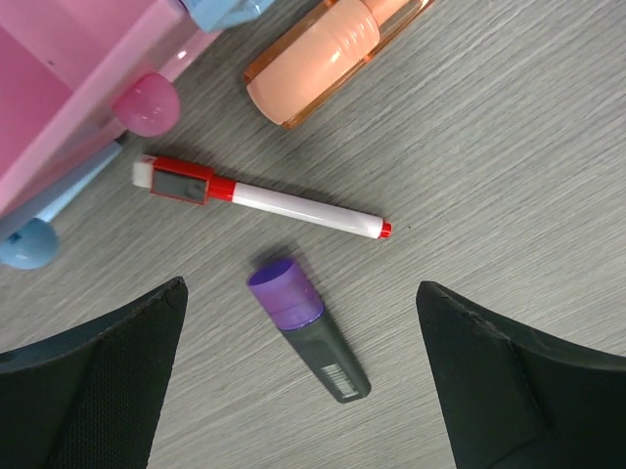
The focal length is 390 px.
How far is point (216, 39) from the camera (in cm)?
13.9
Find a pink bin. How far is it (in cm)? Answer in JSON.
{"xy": [74, 54], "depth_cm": 13.9}
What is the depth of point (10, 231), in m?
0.122
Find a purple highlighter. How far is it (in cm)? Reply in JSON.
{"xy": [281, 287], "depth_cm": 17.7}
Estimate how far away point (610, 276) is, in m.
0.197
